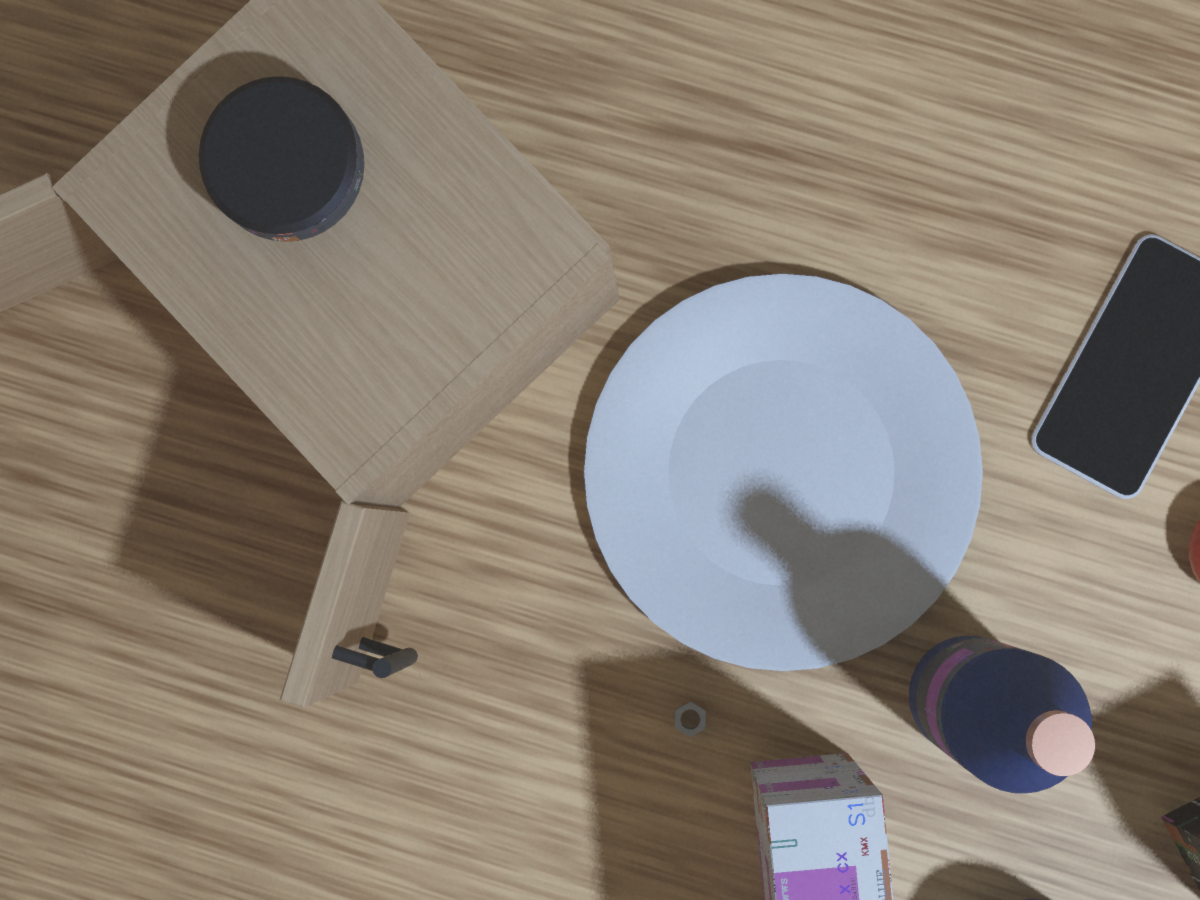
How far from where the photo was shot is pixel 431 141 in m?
1.087

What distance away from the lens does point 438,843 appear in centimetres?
126.2

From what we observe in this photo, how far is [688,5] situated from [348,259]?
33.0 centimetres

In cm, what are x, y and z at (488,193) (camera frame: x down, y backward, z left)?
(-14.0, -108.5, 6.1)

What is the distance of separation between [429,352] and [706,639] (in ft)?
0.933

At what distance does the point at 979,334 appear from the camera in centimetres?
126.4

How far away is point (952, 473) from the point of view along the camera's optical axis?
4.086 ft

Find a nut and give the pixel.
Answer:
[694,729]

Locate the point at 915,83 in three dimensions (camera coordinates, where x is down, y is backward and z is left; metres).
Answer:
(-0.235, -1.273, -0.203)

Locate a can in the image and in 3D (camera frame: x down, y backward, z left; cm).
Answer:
(281, 159), at (-15.5, -105.4, 16.9)

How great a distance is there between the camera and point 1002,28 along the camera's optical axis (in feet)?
4.176

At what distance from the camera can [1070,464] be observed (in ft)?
4.103

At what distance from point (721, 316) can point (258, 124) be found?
1.111 feet

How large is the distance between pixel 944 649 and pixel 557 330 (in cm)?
30.8

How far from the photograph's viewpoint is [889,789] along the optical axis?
1.253 m

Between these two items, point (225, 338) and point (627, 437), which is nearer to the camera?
point (225, 338)

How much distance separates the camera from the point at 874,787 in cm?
108.1
